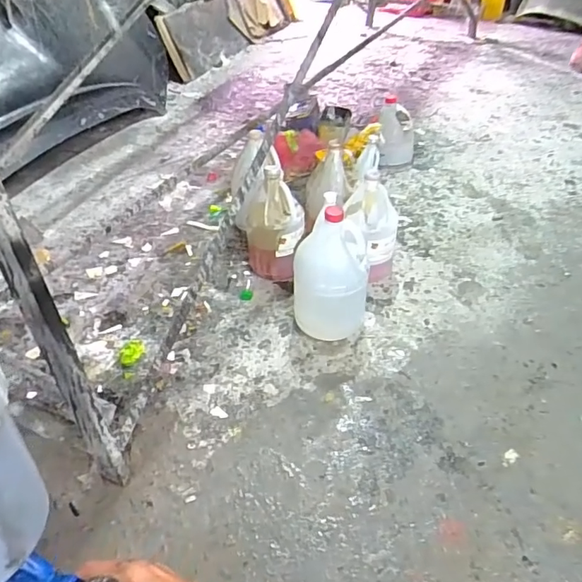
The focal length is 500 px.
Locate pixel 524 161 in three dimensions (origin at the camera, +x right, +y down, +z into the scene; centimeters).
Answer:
(87.0, -48.3, 186.7)

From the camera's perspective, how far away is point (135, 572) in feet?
1.03

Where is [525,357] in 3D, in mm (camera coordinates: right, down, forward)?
(539, 153, 1151)

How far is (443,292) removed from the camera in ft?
4.32

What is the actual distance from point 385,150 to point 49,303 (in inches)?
52.32

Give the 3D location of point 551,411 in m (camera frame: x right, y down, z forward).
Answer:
(0.534, 0.246, 1.025)

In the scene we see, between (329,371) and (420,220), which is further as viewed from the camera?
(420,220)

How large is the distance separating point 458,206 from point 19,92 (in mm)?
1628

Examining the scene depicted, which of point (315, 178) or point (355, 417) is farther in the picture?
point (315, 178)

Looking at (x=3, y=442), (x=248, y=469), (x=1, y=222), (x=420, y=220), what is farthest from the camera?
(x=420, y=220)

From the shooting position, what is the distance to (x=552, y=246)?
4.904 ft

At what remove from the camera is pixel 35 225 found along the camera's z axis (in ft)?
5.30

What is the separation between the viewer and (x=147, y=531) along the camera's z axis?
87.6cm

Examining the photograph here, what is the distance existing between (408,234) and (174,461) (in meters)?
0.96

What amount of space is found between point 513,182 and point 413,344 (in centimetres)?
89.2

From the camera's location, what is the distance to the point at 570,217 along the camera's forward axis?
5.276ft

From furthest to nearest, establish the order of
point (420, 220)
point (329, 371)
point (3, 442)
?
1. point (420, 220)
2. point (329, 371)
3. point (3, 442)

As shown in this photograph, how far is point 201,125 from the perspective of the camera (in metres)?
2.24

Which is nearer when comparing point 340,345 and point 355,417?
point 355,417

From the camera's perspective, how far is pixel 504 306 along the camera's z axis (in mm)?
1276

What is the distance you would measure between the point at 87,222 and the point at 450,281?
3.791 ft

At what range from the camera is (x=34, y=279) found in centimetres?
69.9

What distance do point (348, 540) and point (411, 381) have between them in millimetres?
379
